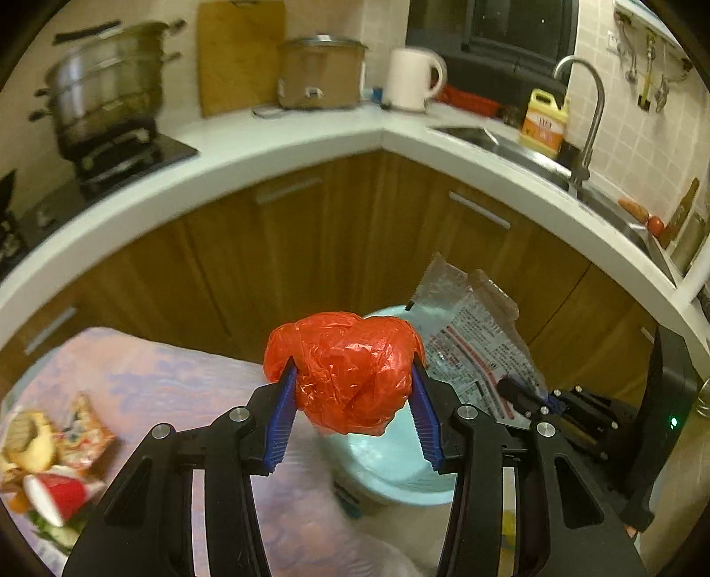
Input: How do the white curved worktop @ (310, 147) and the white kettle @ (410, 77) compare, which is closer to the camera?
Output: white curved worktop
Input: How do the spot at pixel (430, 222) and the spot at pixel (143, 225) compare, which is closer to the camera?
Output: spot at pixel (143, 225)
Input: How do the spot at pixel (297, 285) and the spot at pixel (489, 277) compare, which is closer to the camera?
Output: spot at pixel (489, 277)
